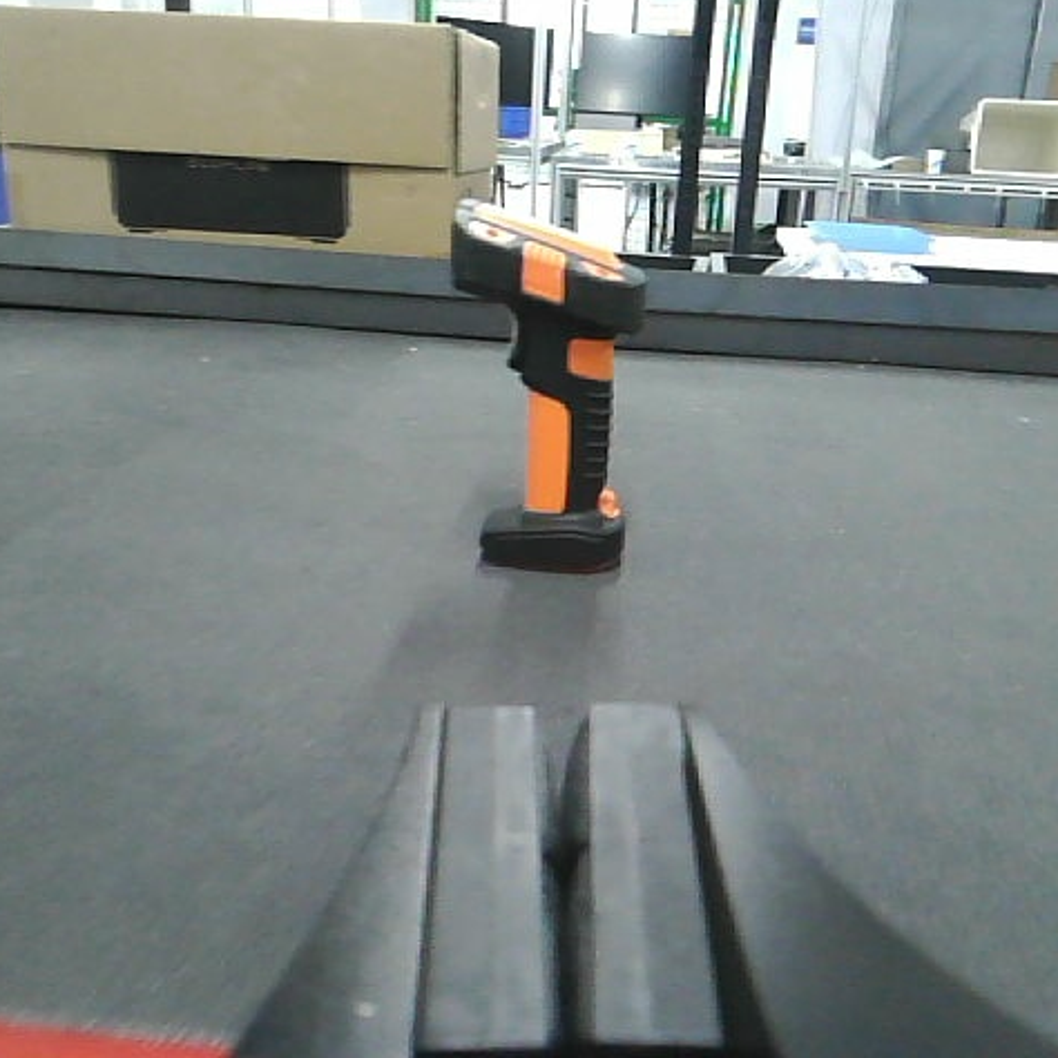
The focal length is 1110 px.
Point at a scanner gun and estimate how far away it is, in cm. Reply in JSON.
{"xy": [554, 391], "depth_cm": 56.6}
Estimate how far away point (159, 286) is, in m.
1.162
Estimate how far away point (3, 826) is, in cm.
37.0
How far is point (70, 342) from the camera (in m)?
1.036
